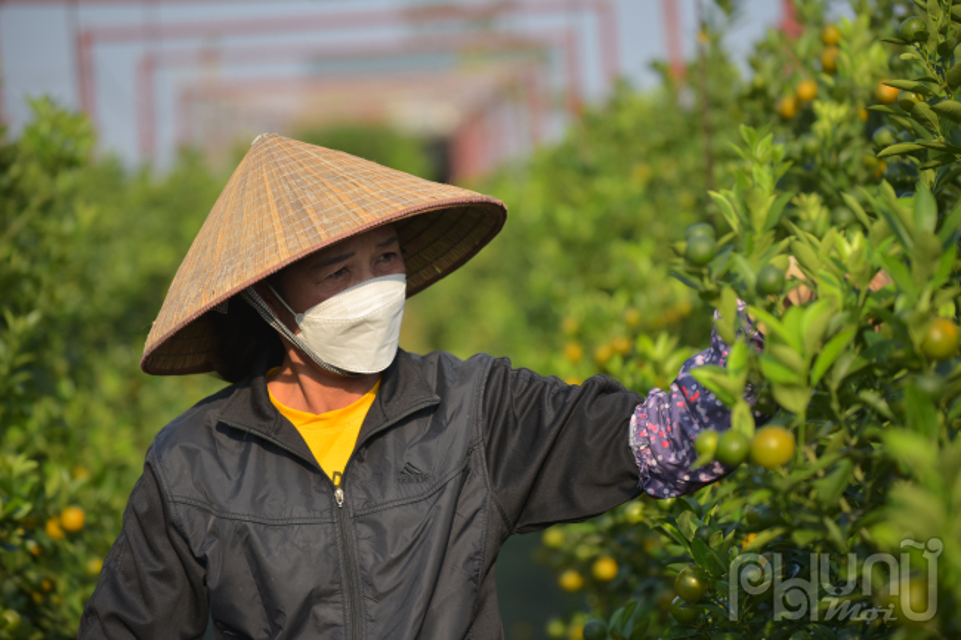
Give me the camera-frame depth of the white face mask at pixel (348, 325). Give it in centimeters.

126.5 centimeters.

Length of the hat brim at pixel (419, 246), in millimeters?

449 millimeters.

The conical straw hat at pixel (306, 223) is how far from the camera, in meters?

1.220 meters.

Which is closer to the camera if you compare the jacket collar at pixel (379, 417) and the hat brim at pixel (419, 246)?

The jacket collar.

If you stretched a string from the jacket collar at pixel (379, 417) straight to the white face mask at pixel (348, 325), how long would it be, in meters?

0.101 meters.

